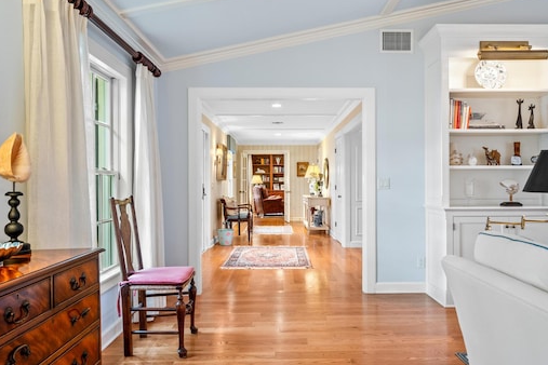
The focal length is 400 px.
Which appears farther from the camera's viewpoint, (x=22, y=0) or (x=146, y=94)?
(x=146, y=94)

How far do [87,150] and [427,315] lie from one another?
301 centimetres

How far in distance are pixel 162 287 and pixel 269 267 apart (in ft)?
9.21

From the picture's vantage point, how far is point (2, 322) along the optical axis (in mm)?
1277

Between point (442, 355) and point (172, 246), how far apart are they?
275cm

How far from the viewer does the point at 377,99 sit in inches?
165

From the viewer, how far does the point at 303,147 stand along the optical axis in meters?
12.1

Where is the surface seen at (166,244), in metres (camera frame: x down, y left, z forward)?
(0.65, 1.11, 4.25)

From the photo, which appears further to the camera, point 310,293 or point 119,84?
point 310,293

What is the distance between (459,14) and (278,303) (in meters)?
3.49

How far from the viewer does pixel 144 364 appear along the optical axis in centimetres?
266

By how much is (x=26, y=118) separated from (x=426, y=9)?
376 cm

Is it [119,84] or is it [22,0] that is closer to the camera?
[22,0]

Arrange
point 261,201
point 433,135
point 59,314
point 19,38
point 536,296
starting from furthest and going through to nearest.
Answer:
point 261,201
point 433,135
point 19,38
point 59,314
point 536,296

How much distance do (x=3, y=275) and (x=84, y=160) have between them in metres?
1.13

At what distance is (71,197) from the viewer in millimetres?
2275

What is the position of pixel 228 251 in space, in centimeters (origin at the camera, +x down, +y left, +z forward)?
(118, 77, 694)

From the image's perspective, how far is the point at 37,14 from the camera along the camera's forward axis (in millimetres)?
2079

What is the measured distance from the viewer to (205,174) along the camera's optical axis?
7.23 meters

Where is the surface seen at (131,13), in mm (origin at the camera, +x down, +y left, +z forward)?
(-1287, 1082, 3101)

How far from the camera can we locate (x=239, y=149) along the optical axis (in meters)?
12.3

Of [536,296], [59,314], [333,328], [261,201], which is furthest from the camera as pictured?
[261,201]

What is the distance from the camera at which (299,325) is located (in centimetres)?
329
